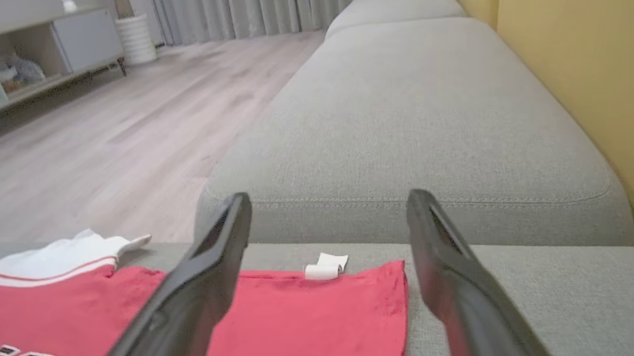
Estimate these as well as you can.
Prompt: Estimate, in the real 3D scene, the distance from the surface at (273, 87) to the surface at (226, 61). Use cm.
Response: Around 91.3 cm, point to point.

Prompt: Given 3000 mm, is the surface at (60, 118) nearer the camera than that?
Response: yes

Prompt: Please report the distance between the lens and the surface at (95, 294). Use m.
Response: Estimated at 0.308 m.

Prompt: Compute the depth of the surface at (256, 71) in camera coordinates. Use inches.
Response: Close to 96.2 in.

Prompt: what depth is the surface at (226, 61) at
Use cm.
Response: Roughly 281.4 cm from the viewpoint.

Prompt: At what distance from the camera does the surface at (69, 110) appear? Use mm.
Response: It's about 2281 mm away.

